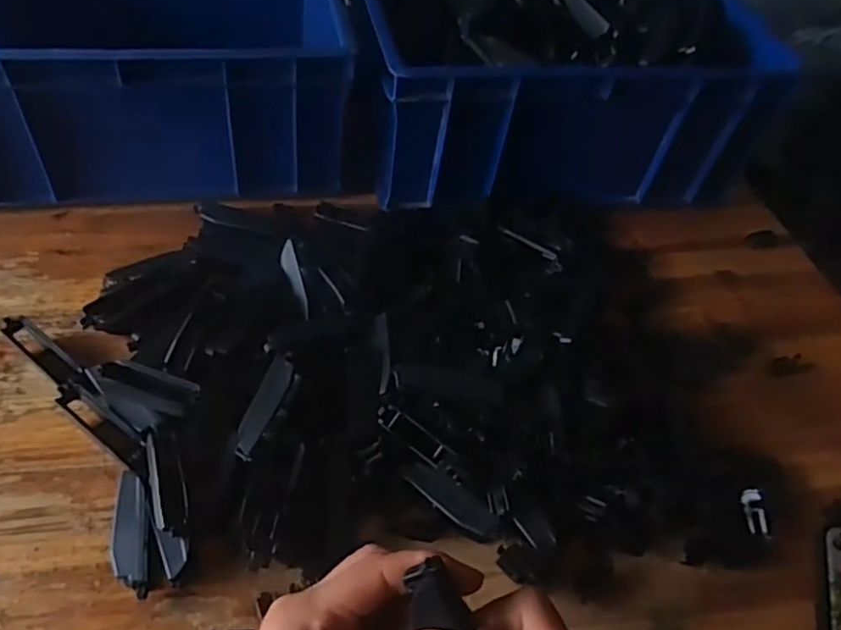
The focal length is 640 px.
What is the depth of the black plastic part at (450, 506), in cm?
37.6
